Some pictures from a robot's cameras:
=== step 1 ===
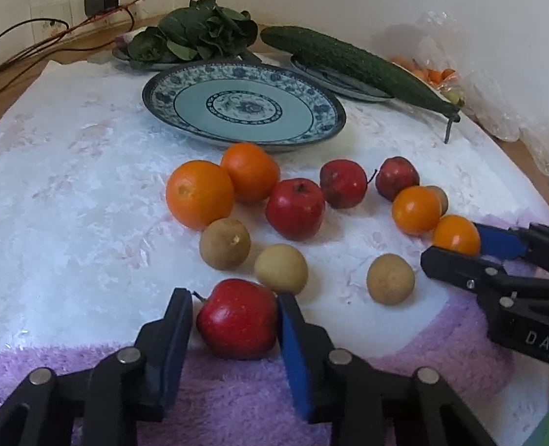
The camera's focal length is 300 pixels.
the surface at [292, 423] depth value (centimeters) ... 9.5
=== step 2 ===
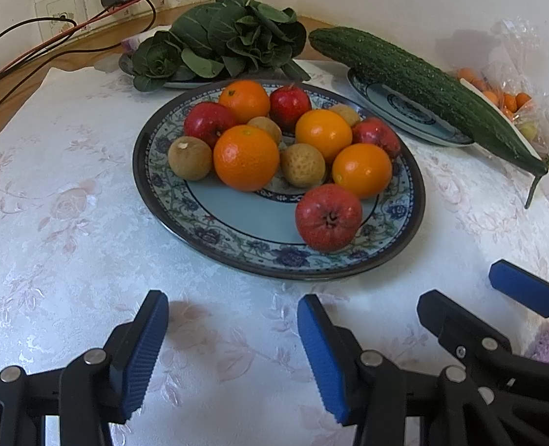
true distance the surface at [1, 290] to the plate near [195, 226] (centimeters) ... 11.3
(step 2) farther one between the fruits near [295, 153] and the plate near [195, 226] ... fruits
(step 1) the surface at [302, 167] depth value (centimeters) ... 21.1
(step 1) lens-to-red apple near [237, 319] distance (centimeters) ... 9.9
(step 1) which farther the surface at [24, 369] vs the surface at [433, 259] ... surface at [433, 259]
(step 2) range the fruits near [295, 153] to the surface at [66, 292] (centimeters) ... 13.7
